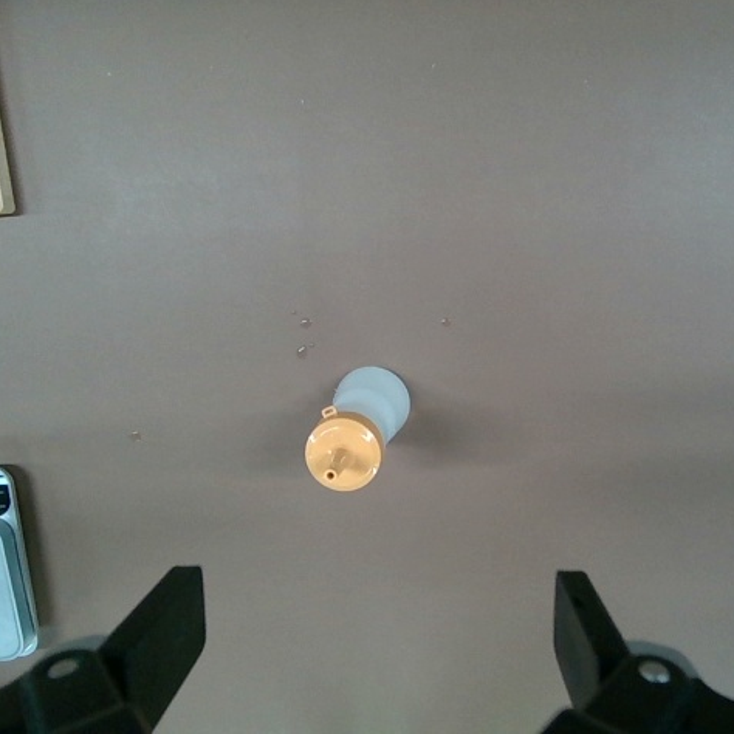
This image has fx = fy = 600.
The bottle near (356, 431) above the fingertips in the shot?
yes
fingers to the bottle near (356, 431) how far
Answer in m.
0.251
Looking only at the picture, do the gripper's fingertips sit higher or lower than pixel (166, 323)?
lower
